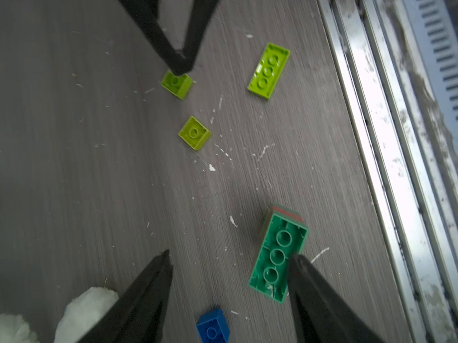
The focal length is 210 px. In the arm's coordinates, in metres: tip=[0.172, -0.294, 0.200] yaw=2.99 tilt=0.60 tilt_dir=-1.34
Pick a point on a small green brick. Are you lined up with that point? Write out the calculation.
Small green brick: pixel (276, 54)
Where the gripper would land if it went straight down: (259, 203)
Error right in the picture ≈ 0.026 m
Error up in the picture ≈ 0.183 m
Picture right, in the arm's axes = (cos(yaw), sin(yaw)) = (cos(2.99), sin(2.99)) = (-0.989, 0.151)
Picture up, in the arm's axes = (-sin(yaw), cos(yaw)) = (-0.151, -0.989)
Move = error right × picture right + error up × picture up = 0.026 × (-0.989, 0.151) + 0.183 × (-0.151, -0.989) = (-0.053, -0.177) m
Goal = tip + move = (0.172, -0.294) + (-0.053, -0.177) = (0.119, -0.471) m
Length of the move = √((-0.053)² + (-0.177)²) = 0.185 m
Lined up (within 0.02 m)? 0.185 ≥ 0.02, so no
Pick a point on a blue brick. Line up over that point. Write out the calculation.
Blue brick: pixel (212, 326)
Where the gripper would land if it went straight down: (259, 203)
Error right in the picture ≈ -0.061 m
Error up in the picture ≈ -0.146 m
Picture right, in the arm's axes = (cos(yaw), sin(yaw)) = (cos(2.99), sin(2.99)) = (-0.989, 0.151)
Picture up, in the arm's axes = (-sin(yaw), cos(yaw)) = (-0.151, -0.989)
Move = error right × picture right + error up × picture up = -0.061 × (-0.989, 0.151) + (-0.146) × (-0.151, -0.989) = (0.082, 0.135) m
Goal = tip + move = (0.172, -0.294) + (0.082, 0.135) = (0.254, -0.159) m
Length of the move = √(0.082² + 0.135²) = 0.158 m
Lined up to begin with (within 0.02 m)? 0.158 ≥ 0.02, so no
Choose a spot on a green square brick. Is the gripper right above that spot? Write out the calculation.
Green square brick: pixel (177, 84)
Where the gripper would land if it went straight down: (259, 203)
Error right in the picture ≈ -0.110 m
Error up in the picture ≈ 0.155 m
Picture right, in the arm's axes = (cos(yaw), sin(yaw)) = (cos(2.99), sin(2.99)) = (-0.989, 0.151)
Picture up, in the arm's axes = (-sin(yaw), cos(yaw)) = (-0.151, -0.989)
Move = error right × picture right + error up × picture up = -0.110 × (-0.989, 0.151) + 0.155 × (-0.151, -0.989) = (0.085, -0.170) m
Goal = tip + move = (0.172, -0.294) + (0.085, -0.170) = (0.257, -0.464) m
Length of the move = √(0.085² + (-0.170)²) = 0.190 m
Lined up (within 0.02 m)? 0.190 ≥ 0.02, so no
